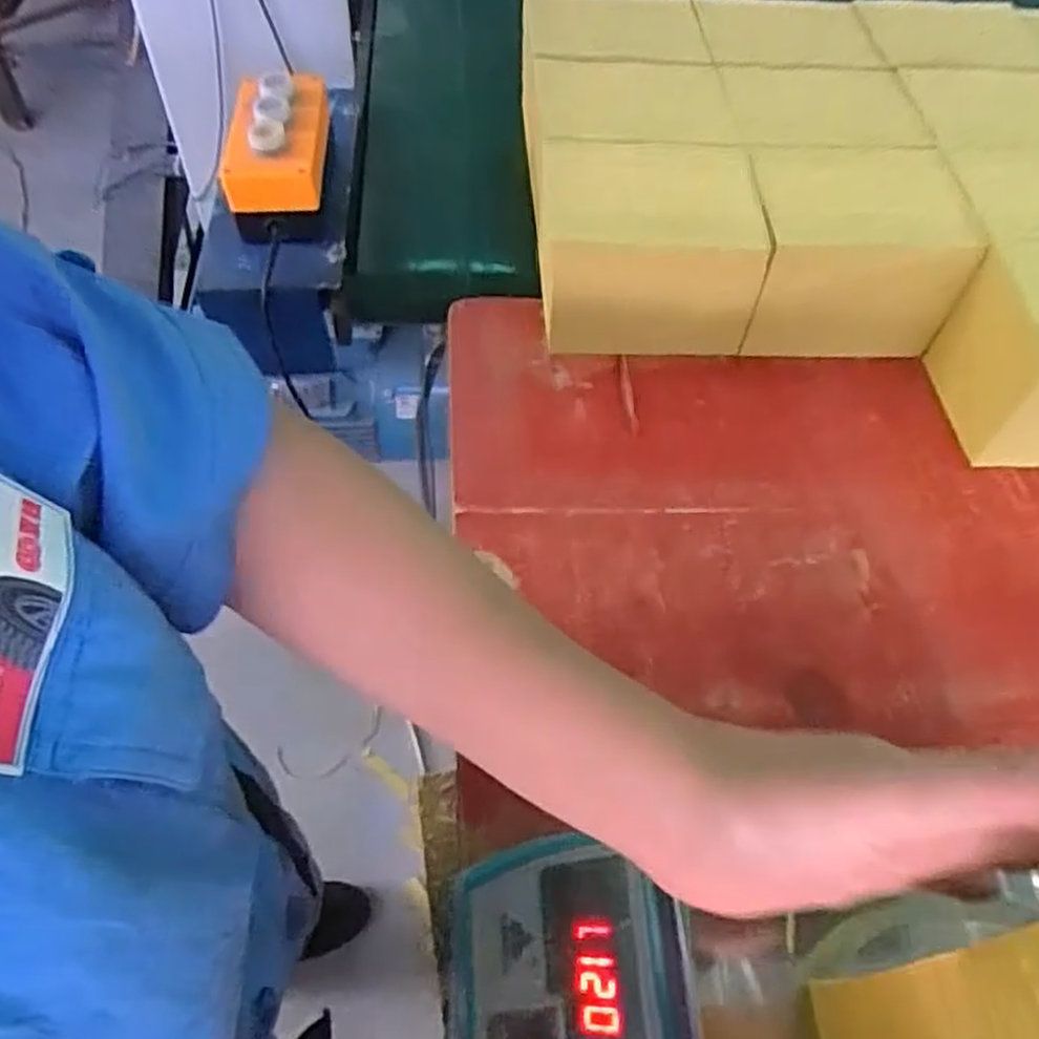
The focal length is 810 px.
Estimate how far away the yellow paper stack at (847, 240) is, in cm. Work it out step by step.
Endpoints: (773, 252), (985, 252)
Physical size ≈ 17.5 cm
Size in the image = 985 - 773 = 212 px
Distance = focal length · physical size / size in the image = 810 · 17.5 / 212 = 66.9 cm
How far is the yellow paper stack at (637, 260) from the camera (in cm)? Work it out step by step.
Endpoints: (537, 243), (771, 243)
Physical size ≈ 18.9 cm
Size in the image = 771 - 537 = 234 px
Distance = focal length · physical size / size in the image = 810 · 18.9 / 234 = 65.4 cm
